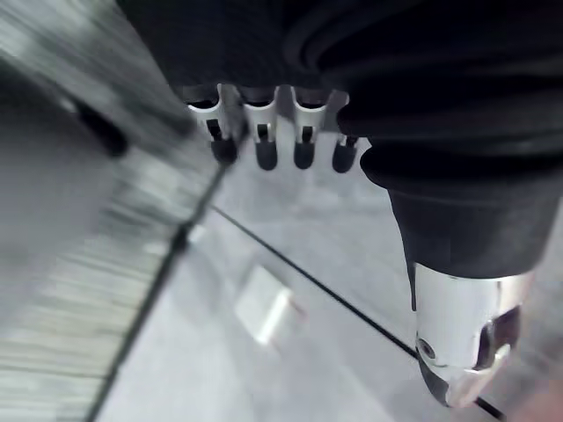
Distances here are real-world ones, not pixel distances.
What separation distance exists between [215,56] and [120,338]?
0.830 meters

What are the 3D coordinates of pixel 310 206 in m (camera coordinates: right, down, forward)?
(0.034, -0.019, 0.399)

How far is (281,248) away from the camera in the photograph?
0.404 m

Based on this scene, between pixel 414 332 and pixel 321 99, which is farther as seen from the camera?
pixel 414 332

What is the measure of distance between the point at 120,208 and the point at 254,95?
59.8 centimetres

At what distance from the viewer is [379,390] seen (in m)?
0.234

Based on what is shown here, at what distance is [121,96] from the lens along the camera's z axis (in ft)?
1.780

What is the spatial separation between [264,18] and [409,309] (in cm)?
25.3

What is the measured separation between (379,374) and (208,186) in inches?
23.25

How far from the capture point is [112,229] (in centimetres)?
61.0

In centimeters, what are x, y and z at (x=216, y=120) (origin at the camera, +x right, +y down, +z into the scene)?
(-3.6, -5.1, 13.6)

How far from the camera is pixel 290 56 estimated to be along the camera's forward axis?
0.235ft

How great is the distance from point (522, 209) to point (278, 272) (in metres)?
0.350

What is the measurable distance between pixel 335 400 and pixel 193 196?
571mm

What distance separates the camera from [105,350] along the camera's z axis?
68.7 centimetres

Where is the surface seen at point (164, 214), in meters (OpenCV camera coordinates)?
(-0.309, -0.012, 0.661)

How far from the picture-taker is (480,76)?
4.2 cm

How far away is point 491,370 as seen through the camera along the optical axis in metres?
0.084

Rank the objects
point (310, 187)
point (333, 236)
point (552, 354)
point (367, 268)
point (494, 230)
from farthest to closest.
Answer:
point (310, 187), point (333, 236), point (367, 268), point (552, 354), point (494, 230)

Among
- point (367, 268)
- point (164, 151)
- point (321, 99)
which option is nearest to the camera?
point (321, 99)

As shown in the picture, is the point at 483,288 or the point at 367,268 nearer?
the point at 483,288

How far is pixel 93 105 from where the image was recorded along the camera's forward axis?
0.524 metres

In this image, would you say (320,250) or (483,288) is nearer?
(483,288)
